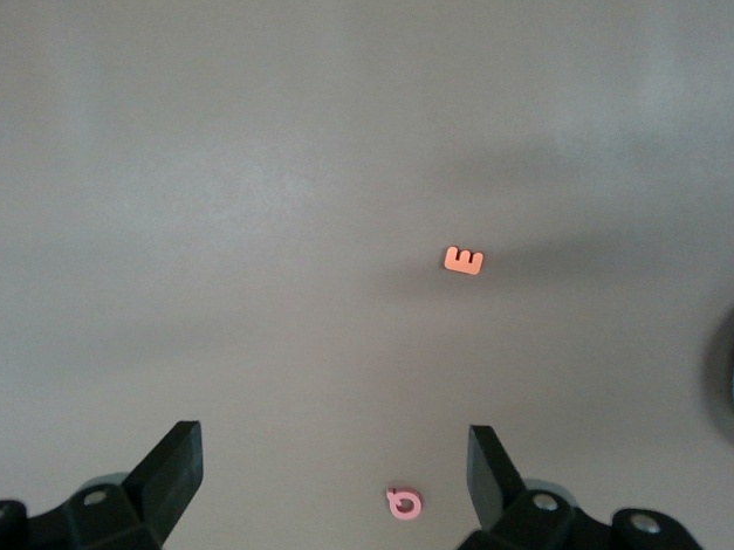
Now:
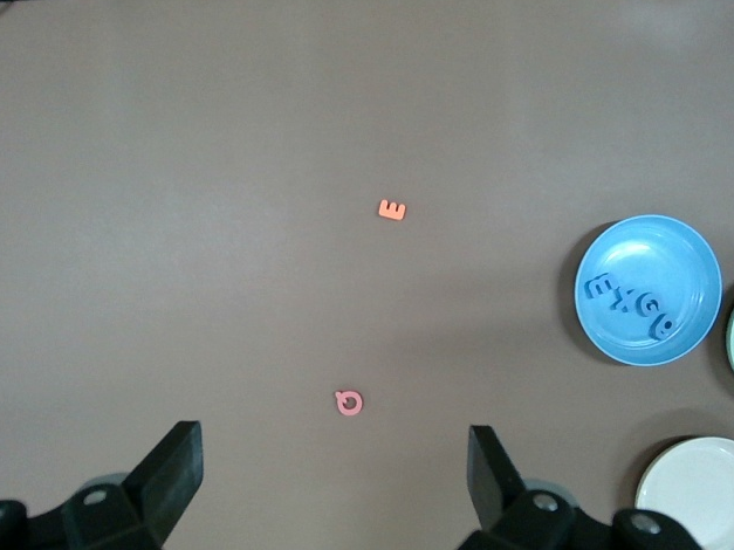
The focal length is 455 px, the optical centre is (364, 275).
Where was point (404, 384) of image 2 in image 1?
hidden
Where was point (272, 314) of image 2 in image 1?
[302, 397]
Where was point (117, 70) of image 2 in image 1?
[70, 75]
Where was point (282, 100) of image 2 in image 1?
[301, 103]
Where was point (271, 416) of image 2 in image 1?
[307, 514]
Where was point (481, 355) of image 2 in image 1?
[585, 449]
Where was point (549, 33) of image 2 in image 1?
out of view
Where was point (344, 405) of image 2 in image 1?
[398, 508]
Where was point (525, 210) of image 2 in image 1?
[664, 253]
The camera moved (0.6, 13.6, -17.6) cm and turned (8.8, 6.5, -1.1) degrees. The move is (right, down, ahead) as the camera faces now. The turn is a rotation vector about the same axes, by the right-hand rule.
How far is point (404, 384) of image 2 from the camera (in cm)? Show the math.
Match in image 1: hidden, so can't triangulate
Estimated depth: about 60.5 cm
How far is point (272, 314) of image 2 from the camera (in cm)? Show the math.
Match in image 1: (302, 397)
Lens distortion: small
Without the rotation = (302, 397) rotated by (-8.8, -6.5, 1.1) degrees = (240, 478)
Disparity in y = 478 - 314 = 164 px
Pixels from centre = 478 - 275 = 203 px
Depth = (focal length * move down - pixels from centre * move ahead) / disparity = (455 * 13.6 - 203 * (-17.6)) / 164 = (6188 - (-3572.8)) / 164 = 9760.8 / 164 = 59.5 cm
